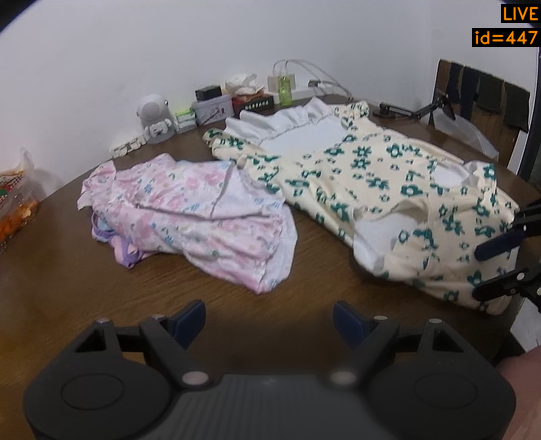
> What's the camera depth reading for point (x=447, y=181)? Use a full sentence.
The camera's distance to point (x=447, y=181) comes out to 30.7cm.
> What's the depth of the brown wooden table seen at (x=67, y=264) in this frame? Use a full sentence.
The brown wooden table seen at (x=67, y=264) is at a depth of 28.2cm.
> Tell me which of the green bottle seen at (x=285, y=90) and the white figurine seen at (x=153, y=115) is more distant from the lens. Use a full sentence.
Checking the green bottle seen at (x=285, y=90) against the white figurine seen at (x=153, y=115), the farther from the camera turns out to be the green bottle.
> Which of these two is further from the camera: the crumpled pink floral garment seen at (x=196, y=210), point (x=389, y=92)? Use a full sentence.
Between point (x=389, y=92) and the crumpled pink floral garment seen at (x=196, y=210), the one that lies farther from the camera is point (x=389, y=92).
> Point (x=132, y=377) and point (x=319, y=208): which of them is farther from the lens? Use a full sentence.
Between point (x=132, y=377) and point (x=319, y=208), the object deeper in the scene is point (x=319, y=208).
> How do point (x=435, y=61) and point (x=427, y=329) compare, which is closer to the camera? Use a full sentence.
Of point (x=435, y=61) and point (x=427, y=329), the one in front from the camera's view is point (x=427, y=329).
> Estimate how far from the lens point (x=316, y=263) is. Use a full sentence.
The z-distance from the camera to point (x=316, y=263) is 23.4cm.
